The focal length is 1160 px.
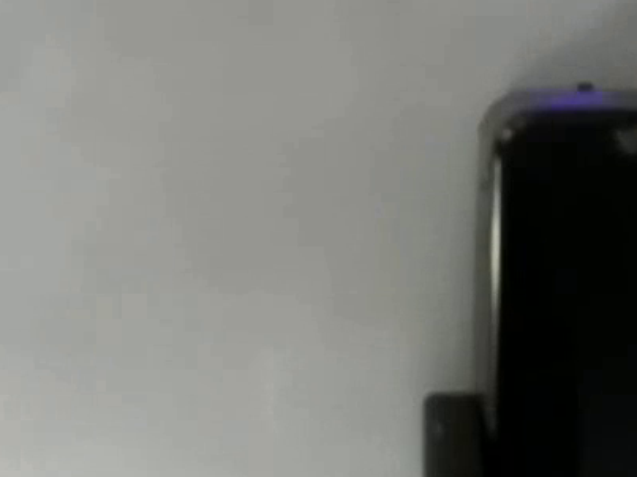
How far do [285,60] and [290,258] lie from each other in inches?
1.03

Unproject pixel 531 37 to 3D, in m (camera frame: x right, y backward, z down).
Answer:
(0.028, -0.154, -0.027)

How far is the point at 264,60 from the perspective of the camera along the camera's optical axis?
152 mm

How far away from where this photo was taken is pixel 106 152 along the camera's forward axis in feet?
0.50

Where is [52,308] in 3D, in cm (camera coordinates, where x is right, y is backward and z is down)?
(-3.5, -15.7, 1.0)

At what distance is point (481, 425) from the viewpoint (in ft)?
0.49

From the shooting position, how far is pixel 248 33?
0.496 ft

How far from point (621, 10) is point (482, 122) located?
0.02 m

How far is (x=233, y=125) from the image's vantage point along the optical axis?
0.504ft

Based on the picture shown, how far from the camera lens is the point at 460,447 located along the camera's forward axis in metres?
0.14

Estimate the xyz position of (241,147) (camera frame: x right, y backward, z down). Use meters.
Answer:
(-0.010, -0.155, -0.012)

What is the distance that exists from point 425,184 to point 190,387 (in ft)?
0.14

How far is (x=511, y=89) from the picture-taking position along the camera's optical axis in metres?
0.15

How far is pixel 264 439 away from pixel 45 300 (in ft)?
0.12

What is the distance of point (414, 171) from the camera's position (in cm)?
15.7

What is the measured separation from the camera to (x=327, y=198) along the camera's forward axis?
157 mm

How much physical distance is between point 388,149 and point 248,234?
0.02 metres
